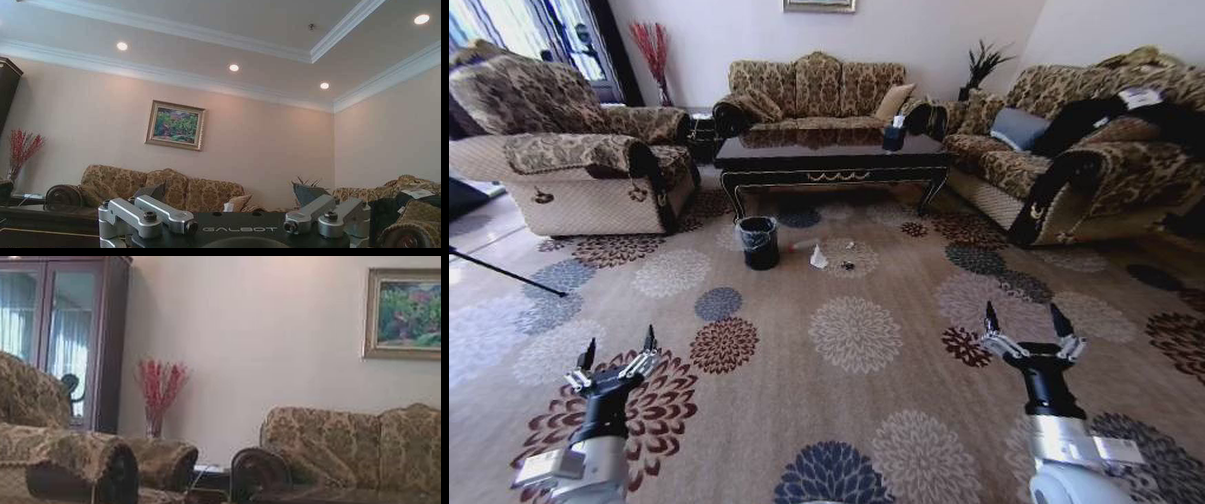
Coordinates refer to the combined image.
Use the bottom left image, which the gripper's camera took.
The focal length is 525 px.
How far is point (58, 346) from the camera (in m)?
3.711
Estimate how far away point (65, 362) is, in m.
3.698
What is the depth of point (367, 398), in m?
3.626
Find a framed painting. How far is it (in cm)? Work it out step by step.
Location: (424, 313)
Opposite edges: (425, 359), (427, 270)
Apparent span = sqrt((427 - 425)^2 + (359 - 270)^2) = 89 px
Physical span: about 61.7 cm
Depth = focal length * physical span / apparent span = 525 * 61.7 / 89 = 364.0 cm
